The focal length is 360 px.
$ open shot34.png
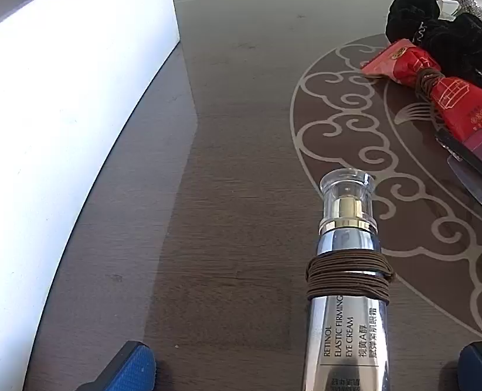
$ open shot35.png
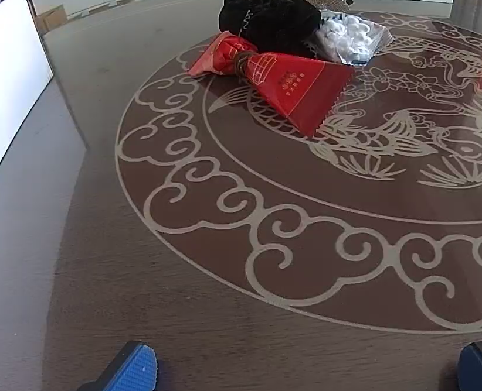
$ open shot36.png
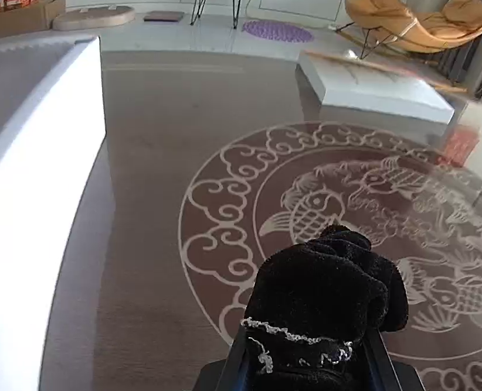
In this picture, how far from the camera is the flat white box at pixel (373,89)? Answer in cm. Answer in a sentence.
The flat white box at pixel (373,89) sits about 44.7 centimeters away.
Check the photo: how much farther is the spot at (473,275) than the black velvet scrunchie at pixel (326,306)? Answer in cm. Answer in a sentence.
Depth difference is 14.3 centimeters.
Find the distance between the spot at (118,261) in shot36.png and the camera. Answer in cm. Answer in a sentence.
It's about 23.0 centimeters away.
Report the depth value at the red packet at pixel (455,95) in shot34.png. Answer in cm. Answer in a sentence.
That's 16.9 centimeters.
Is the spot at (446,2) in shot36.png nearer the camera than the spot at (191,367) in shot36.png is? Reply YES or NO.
NO
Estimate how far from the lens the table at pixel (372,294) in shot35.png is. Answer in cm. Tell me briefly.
Somewhere near 12.3 centimeters.
